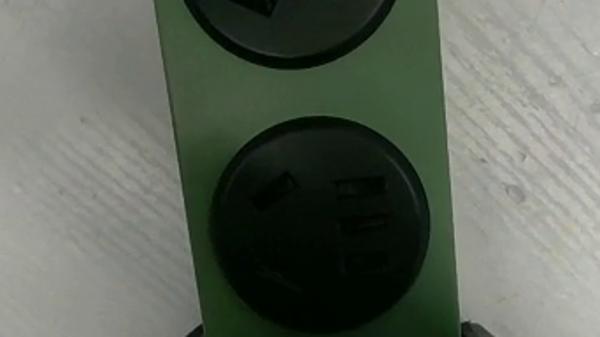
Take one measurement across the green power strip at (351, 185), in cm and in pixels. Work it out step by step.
Actual span ≈ 4.6 cm
Edges: (187, 198), (447, 178)
Span in the image = √((447 - 187)² + (198 - 178)²) = 261 px
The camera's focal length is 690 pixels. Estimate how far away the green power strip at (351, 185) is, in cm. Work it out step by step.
Depth = focal length · actual span / span in the image = 690 · 4.6 / 261 = 12.2 cm
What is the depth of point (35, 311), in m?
0.154
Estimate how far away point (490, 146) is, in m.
0.147
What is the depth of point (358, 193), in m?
0.117
